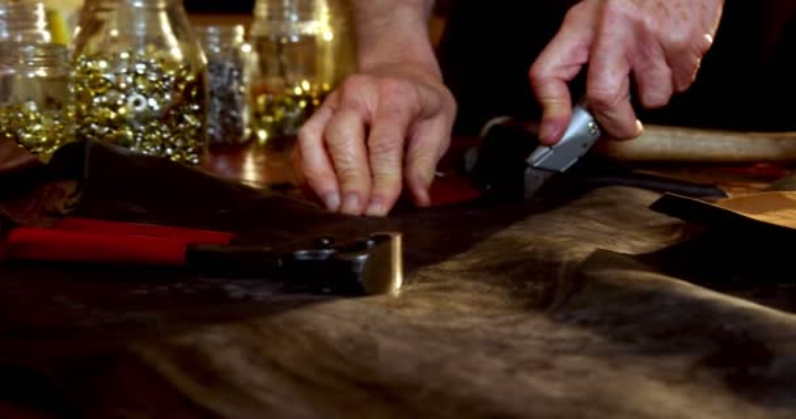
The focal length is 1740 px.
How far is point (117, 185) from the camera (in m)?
1.097
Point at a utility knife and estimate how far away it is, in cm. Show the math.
Pixel: (562, 149)
Endpoints: (525, 197), (593, 117)
Size in the image = sqrt((593 - 525)^2 + (197 - 117)^2) = 105 px
Actual size ≈ 7.5 cm
Depth = focal length * actual size / size in the image = 1740 * 7.5 / 105 = 124.3 cm
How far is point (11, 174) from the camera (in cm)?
106.2
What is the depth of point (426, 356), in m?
0.837
